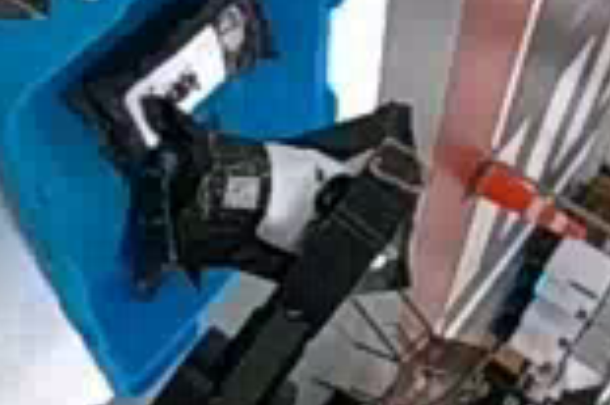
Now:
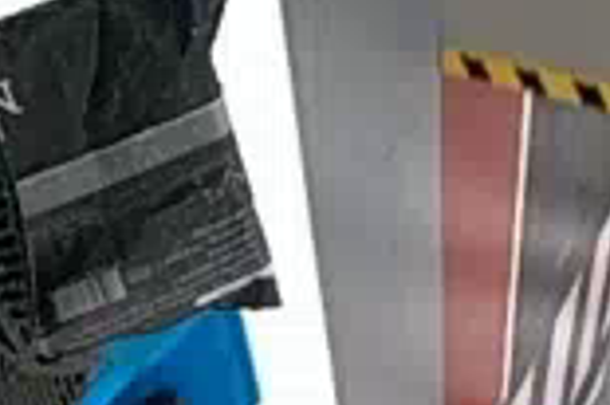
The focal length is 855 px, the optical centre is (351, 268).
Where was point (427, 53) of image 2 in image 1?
out of view
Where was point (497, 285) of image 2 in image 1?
[512, 32]
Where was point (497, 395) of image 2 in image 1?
[489, 142]
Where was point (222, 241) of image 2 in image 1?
moved
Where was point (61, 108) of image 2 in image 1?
out of view
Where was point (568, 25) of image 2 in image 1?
out of view
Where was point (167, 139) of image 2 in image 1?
out of view
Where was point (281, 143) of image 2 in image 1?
out of view
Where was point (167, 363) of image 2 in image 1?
out of view
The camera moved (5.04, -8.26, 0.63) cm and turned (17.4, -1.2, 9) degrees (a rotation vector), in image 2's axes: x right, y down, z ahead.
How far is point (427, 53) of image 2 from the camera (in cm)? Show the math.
Match in image 1: out of view, so can't triangulate
Depth by eye ~ 268.0 cm
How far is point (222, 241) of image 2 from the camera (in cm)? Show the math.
Match in image 1: it moved, so can't triangulate
Depth by eye ~ 17.9 cm
